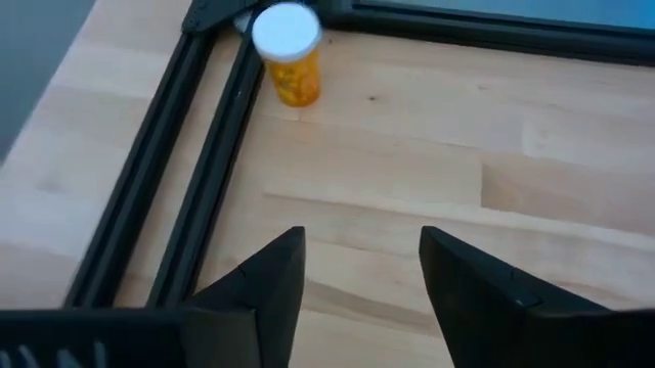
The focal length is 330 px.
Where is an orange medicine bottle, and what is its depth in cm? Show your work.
Position in the image: (288, 26)
Endpoints: (260, 55), (317, 55)
Size in the image = 317 − 260 = 57 px
Real size ≈ 4.0 cm
Distance = focal length × real size / size in the image = 330 × 4.0 / 57 = 23.2 cm
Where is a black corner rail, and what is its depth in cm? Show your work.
Position in the image: (178, 272)
Endpoints: (195, 168), (229, 180)
Size in the image = √((229 − 195)² + (180 − 168)²) = 36 px
Real size ≈ 2.6 cm
Distance = focal length × real size / size in the image = 330 × 2.6 / 36 = 23.8 cm
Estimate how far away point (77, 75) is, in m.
0.31
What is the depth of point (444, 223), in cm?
24.2
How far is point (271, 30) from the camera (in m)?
0.23
